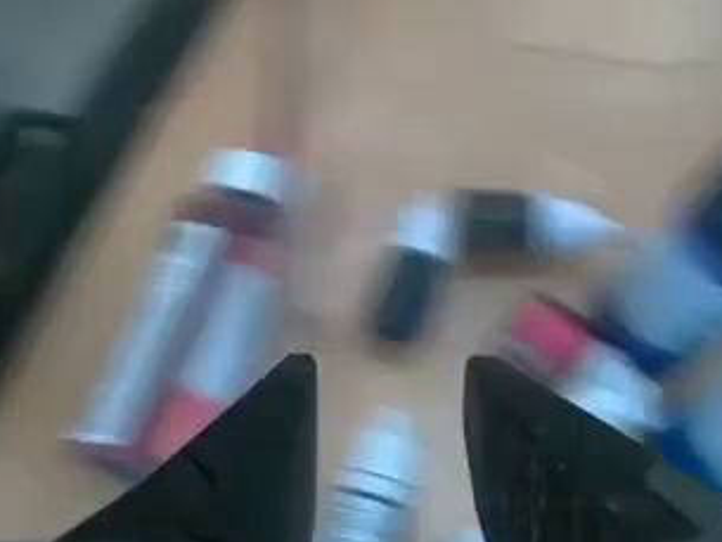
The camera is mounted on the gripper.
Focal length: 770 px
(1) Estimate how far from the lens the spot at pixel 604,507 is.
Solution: Around 6.7 cm.
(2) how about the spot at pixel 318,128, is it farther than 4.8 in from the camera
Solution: yep
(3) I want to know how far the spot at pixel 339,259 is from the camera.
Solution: It's about 23.8 cm away.
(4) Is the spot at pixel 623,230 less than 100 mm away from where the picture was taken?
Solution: nope
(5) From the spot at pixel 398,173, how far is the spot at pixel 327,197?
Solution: 2.6 cm
